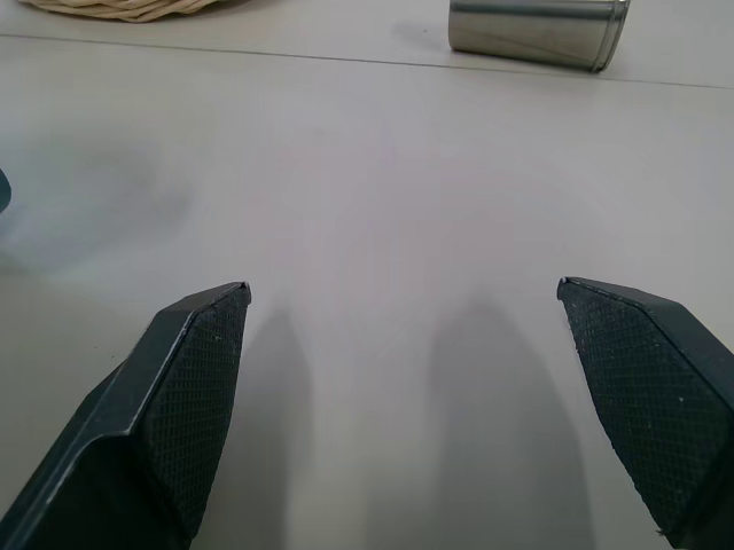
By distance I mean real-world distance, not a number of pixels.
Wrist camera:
Query: How far apart, point to point, are the spot at (426, 494) and the spot at (271, 509)?
Result: about 3.1 cm
Query: The spot at (421, 411) from the spot at (205, 337), distance?
Result: about 5.3 cm
Query: Checking: how far is the spot at (205, 337) from my camera right now?
Result: about 7.6 cm
Query: How far is the spot at (196, 211) to the spot at (428, 497)?
Result: about 11.6 cm
Query: Tell me the distance from the viewpoint to the spot at (421, 411).
Result: about 10.5 cm
Query: What's the camera depth reading for the spot at (426, 494)?
Result: about 9.2 cm
Query: Relative to the camera, is the spot at (196, 211) farther off than the spot at (428, 497)?
Result: yes
